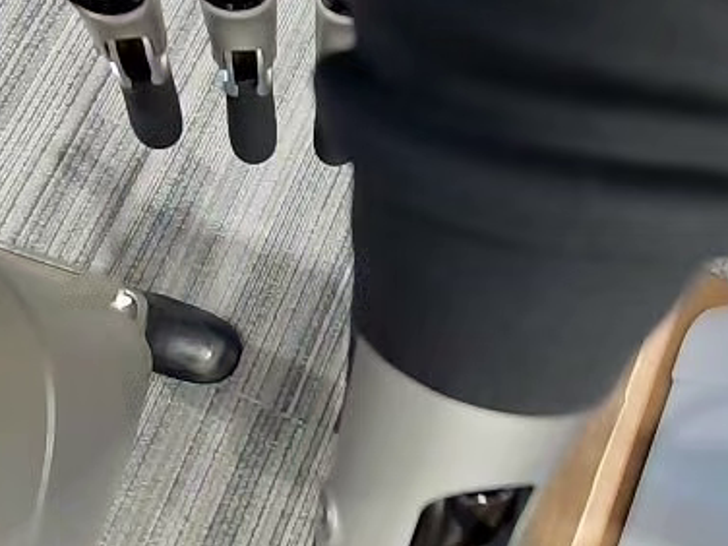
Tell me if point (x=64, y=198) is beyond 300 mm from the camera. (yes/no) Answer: yes
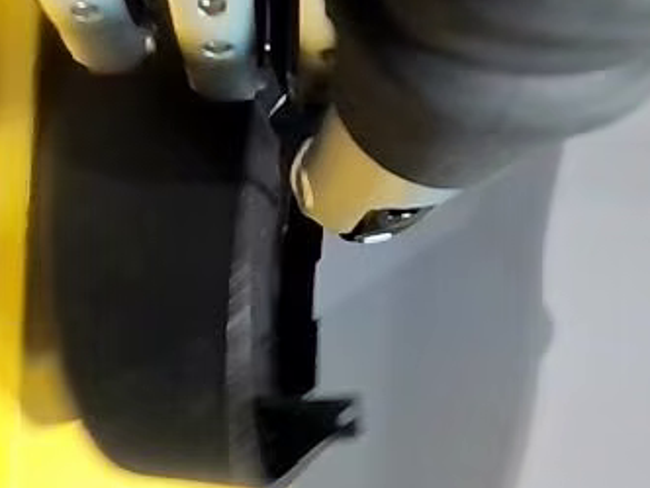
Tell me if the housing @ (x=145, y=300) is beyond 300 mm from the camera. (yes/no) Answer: no
